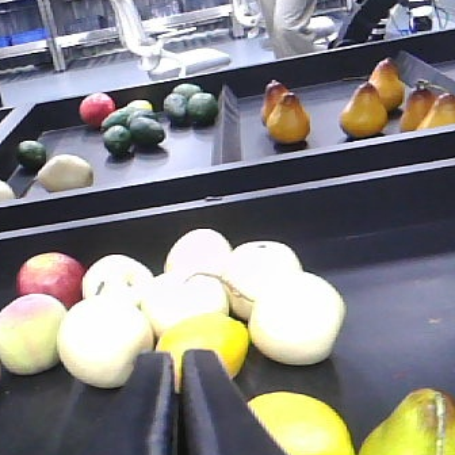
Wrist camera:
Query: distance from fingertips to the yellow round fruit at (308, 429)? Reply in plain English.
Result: 345 millimeters in a straight line.
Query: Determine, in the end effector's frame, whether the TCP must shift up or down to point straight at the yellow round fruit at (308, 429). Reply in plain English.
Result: Move the gripper down.
